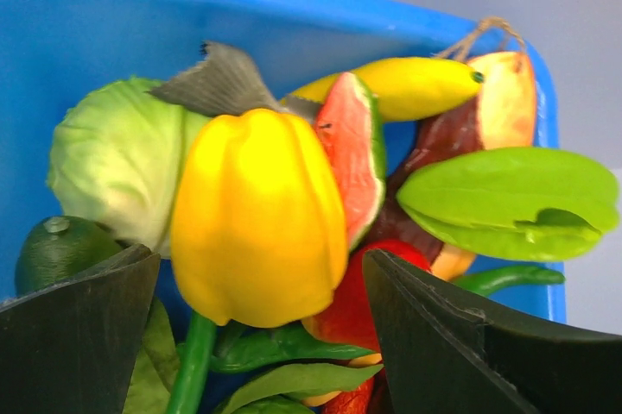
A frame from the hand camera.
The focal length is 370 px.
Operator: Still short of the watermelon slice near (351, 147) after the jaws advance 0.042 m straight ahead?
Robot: yes
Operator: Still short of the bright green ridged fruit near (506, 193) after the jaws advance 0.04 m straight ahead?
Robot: no
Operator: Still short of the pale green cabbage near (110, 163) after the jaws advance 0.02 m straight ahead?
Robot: yes
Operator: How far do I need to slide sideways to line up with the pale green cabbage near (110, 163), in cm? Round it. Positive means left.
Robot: +7
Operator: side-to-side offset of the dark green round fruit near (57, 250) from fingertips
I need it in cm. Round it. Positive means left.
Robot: +8
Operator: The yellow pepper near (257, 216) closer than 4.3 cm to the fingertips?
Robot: yes
